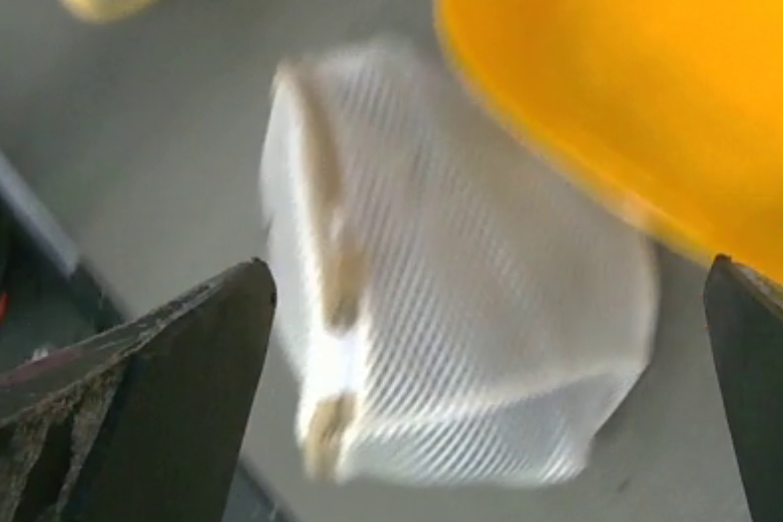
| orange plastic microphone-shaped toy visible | false |
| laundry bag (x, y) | (457,285) |
